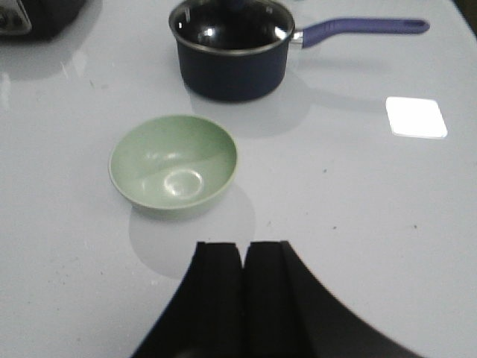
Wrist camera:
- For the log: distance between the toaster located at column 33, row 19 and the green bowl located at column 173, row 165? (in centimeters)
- 33.4 cm.
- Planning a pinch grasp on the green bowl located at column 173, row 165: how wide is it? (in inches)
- 5.3 in.
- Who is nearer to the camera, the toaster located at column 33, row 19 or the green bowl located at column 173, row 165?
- The green bowl.
